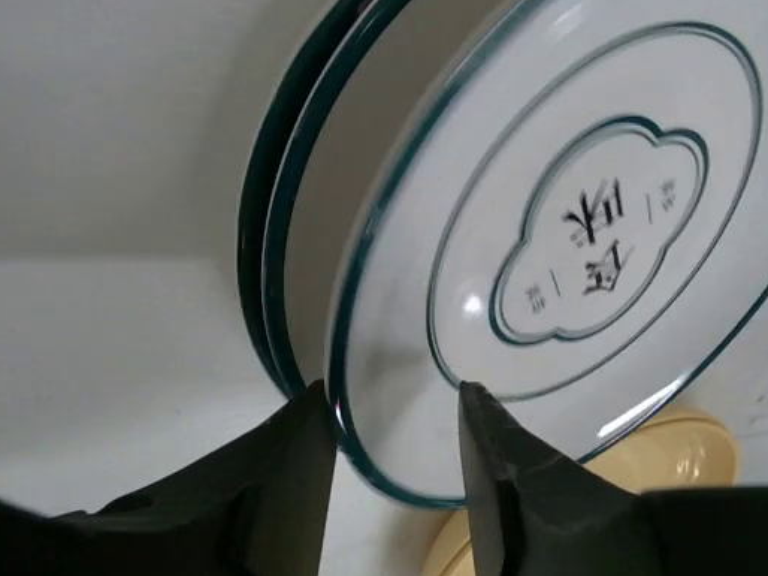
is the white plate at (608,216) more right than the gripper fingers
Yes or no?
Yes

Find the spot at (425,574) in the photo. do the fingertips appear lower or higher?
Higher

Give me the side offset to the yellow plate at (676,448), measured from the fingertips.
Right 15 cm

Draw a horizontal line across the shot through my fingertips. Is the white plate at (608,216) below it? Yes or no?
No

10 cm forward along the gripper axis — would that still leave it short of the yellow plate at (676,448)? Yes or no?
No

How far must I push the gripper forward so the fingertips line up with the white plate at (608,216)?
Approximately 5 cm

